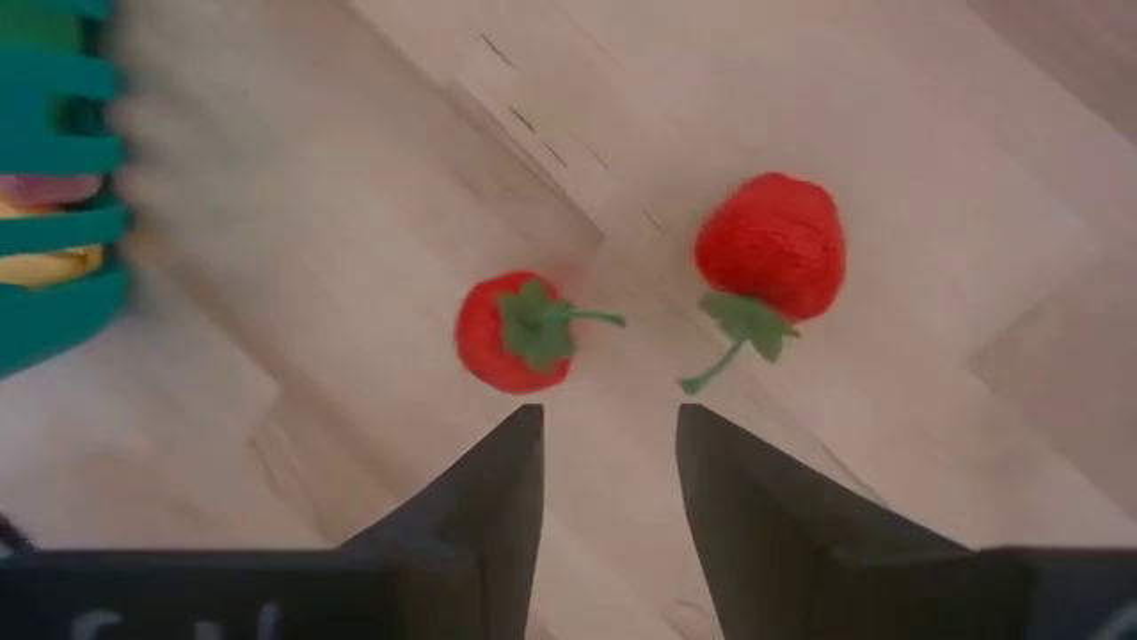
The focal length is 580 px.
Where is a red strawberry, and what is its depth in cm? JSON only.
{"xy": [516, 340], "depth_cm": 16.7}
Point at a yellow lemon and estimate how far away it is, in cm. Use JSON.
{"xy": [32, 269], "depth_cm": 21.9}
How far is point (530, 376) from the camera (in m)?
0.17
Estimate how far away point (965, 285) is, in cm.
16.7
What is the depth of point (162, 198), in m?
0.23
